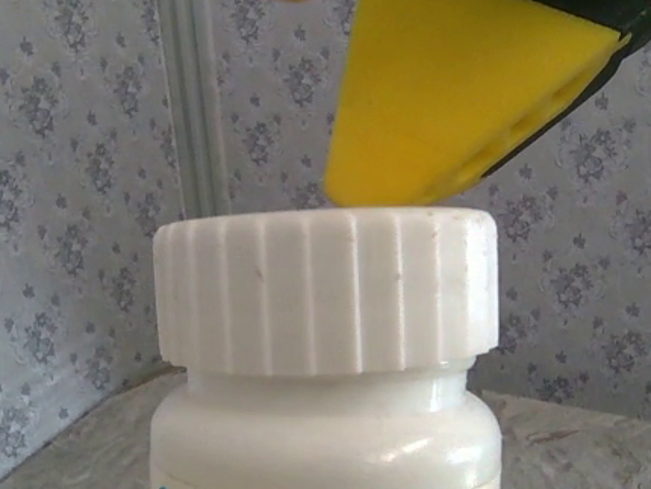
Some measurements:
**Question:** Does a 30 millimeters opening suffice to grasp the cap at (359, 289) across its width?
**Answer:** Yes

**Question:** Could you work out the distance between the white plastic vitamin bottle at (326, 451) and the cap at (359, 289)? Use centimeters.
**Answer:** 1.6 centimeters

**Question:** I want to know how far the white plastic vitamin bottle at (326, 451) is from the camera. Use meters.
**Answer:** 0.056 meters

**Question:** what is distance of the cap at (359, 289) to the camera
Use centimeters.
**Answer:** 5.5 centimeters

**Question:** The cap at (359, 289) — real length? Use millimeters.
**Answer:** 38 millimeters

